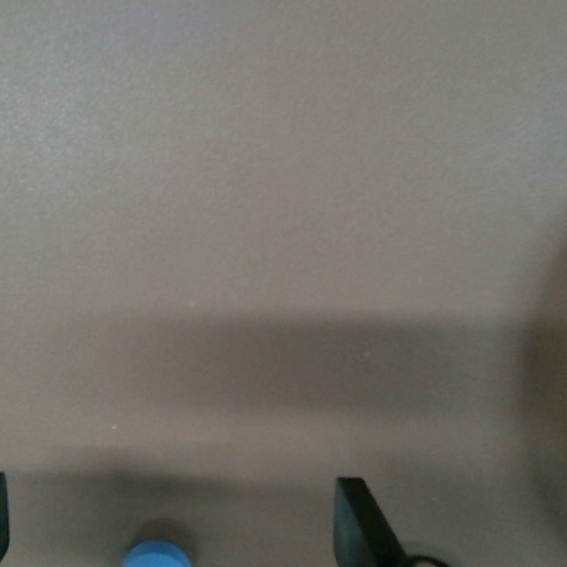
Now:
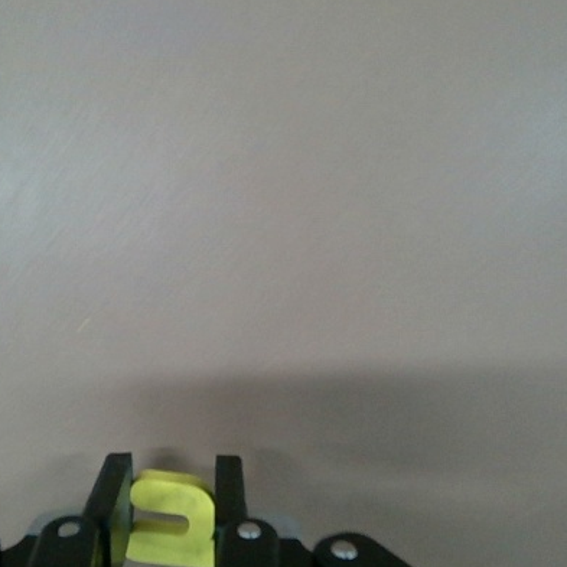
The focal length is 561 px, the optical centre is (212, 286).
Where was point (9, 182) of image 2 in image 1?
out of view
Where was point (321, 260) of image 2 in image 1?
[168, 338]
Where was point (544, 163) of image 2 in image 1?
[397, 268]
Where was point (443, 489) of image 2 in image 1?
[260, 556]
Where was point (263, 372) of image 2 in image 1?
[103, 435]
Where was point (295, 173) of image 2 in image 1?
[152, 253]
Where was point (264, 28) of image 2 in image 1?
[137, 103]
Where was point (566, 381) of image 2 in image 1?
[387, 474]
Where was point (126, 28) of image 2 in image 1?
[0, 89]
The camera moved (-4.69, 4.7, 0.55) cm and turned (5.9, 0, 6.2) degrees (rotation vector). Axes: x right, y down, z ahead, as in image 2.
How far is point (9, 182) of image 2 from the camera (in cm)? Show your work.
In image 1: out of view, so can't triangulate
Depth ≈ 18.1 cm
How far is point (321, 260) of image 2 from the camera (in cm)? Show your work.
In image 1: (168, 338)
Lens distortion: small
Corrected for the turn = (168, 338) rotated by (-5.9, 0, -6.2) degrees = (176, 401)
Parallax in x = 176 − 321 = -145 px
Pixels from centre = 176 − 212 = -36 px
Depth = (focal length × move right − pixels from centre × move ahead) / parallax = (561 × (-4.69) − (-36) × 0.55) / (-145) = (-2631.09 − (-19.8)) / (-145) = -2611.29 / (-145) = 18.0 cm
